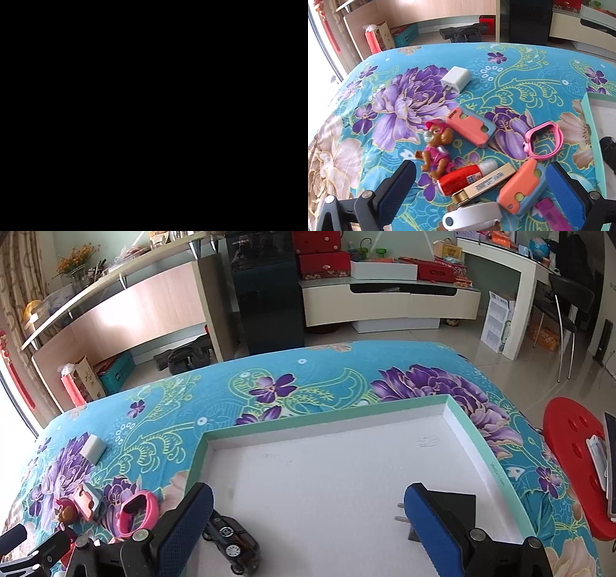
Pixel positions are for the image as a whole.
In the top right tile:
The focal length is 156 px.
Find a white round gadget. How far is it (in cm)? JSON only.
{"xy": [472, 216], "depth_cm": 12.0}
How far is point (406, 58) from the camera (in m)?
0.369
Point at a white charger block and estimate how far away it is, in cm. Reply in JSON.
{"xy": [455, 82], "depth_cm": 26.4}
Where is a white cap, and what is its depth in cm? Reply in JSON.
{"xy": [488, 166], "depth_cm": 17.9}
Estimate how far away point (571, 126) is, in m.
0.221
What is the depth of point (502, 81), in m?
0.287
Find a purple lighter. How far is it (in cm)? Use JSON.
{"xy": [555, 221], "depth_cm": 13.4}
